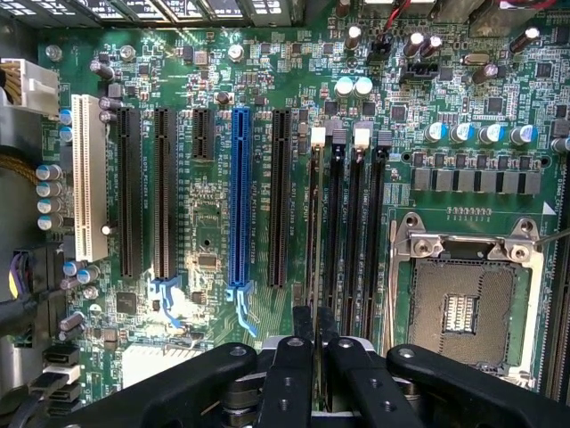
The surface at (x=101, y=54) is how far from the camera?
18.3 centimetres, roughly.
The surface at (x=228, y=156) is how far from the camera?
18.3 centimetres, roughly.
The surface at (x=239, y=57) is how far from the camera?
17.6 centimetres, roughly.
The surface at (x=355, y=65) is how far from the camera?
17.2 centimetres, roughly.
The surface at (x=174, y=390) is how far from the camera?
8.2 centimetres, roughly.
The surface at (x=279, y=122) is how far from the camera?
17.1 centimetres, roughly.
